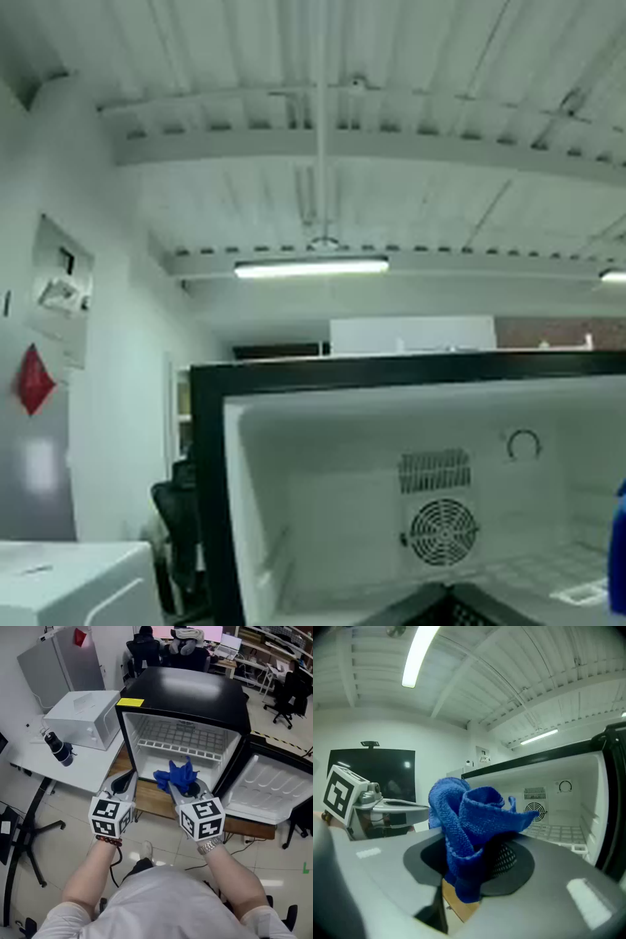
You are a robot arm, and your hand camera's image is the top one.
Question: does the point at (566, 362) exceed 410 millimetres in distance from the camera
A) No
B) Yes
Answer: A) No

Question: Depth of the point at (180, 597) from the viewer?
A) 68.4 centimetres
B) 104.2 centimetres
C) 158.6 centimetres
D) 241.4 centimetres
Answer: D) 241.4 centimetres

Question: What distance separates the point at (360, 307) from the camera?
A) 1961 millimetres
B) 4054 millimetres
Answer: B) 4054 millimetres

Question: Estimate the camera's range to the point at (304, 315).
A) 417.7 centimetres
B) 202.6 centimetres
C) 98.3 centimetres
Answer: A) 417.7 centimetres

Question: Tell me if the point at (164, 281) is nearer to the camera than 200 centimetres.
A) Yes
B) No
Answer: B) No

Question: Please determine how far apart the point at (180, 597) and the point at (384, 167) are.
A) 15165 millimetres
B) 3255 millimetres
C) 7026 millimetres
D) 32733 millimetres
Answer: B) 3255 millimetres

